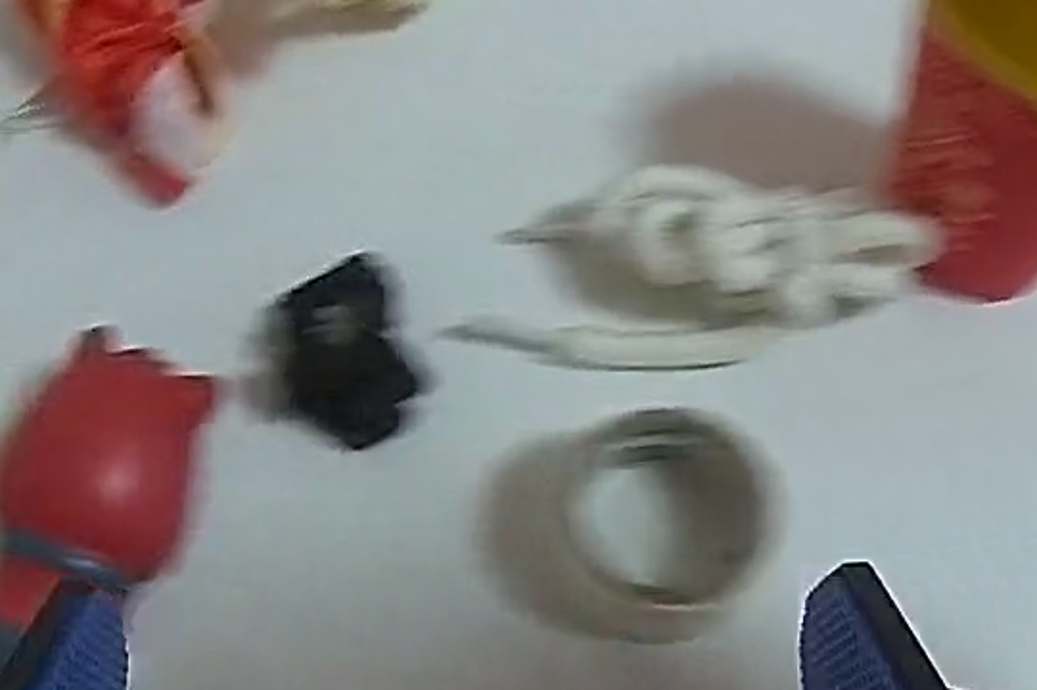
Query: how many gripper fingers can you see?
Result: there are two gripper fingers in view.
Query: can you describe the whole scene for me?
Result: a blurry view looks down on a pale surface with several small things scattered about, including a knotted off-white cord, a round hollow ring, a dark lumpy piece and some red objects. two blue and black gripper fingers poke in at the bottom corners.
Query: From this photo, how wide is the black crumpled scrap seen at [344, 351]?
Result: 2.7 cm.
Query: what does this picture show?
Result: it shows a gripper's view of assorted small objects, like a bundle of cord and a hollow ring, spread out on a pale surface.
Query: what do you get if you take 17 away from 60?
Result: 43
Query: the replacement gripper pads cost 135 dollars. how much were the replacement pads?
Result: they cost 135 dollars.
